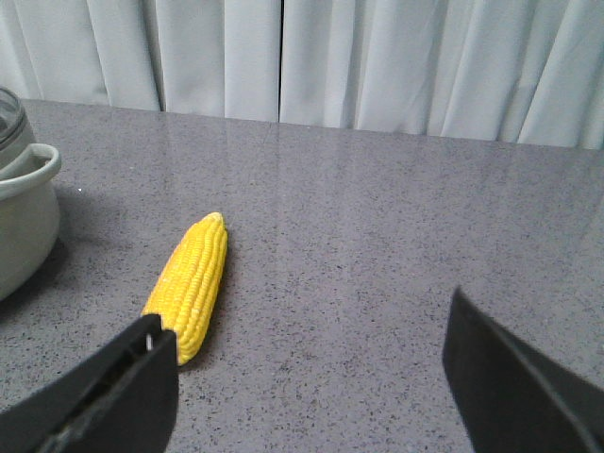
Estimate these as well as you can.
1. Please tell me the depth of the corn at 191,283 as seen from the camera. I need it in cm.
37.1 centimeters
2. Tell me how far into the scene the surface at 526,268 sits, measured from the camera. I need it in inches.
19.1 inches
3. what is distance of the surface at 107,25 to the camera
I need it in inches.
27.9 inches
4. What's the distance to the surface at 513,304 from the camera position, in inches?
17.3 inches
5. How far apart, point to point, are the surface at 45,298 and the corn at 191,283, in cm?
14.2 centimeters
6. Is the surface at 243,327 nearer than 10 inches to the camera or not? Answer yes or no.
no
